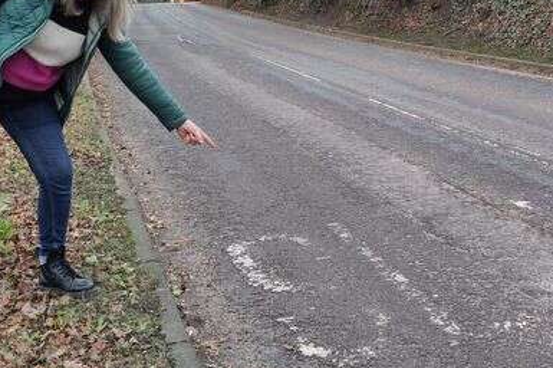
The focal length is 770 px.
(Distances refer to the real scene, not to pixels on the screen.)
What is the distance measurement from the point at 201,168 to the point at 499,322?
14.4 ft

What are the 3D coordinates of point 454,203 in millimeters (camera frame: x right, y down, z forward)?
(1506, 165, 6400)

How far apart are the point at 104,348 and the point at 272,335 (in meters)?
0.88

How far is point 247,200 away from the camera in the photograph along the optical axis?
6.76 metres

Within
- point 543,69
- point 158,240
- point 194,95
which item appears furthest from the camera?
point 543,69

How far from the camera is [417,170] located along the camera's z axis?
7547mm

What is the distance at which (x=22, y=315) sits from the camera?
4227 mm

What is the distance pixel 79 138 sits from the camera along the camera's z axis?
8.99 meters

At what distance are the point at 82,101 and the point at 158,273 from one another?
7.66 m

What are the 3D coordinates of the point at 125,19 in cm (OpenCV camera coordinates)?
(-75, -82, 389)

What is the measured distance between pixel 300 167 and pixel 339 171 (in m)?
0.45

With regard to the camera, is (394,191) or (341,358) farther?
(394,191)

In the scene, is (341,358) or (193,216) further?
(193,216)

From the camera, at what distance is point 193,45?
23.6 meters

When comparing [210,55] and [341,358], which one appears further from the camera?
[210,55]

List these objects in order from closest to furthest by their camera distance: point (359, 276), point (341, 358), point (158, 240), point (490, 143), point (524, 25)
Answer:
point (341, 358), point (359, 276), point (158, 240), point (490, 143), point (524, 25)

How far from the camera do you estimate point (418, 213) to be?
6.18 m

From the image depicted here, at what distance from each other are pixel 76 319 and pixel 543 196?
4.09 m

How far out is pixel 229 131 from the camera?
390 inches

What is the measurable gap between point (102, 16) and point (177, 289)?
6.09 ft

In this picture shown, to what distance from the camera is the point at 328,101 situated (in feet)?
39.6

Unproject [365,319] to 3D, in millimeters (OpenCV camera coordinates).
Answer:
(503, 765, 4314)

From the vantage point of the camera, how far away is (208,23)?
34.4 m
